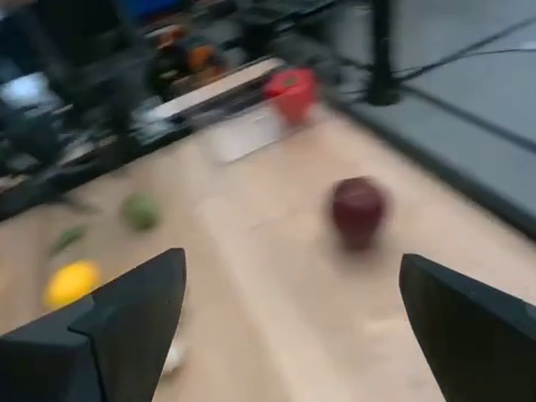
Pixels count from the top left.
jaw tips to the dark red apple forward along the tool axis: 26.4 centimeters
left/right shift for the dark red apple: Right: 8.8 centimeters
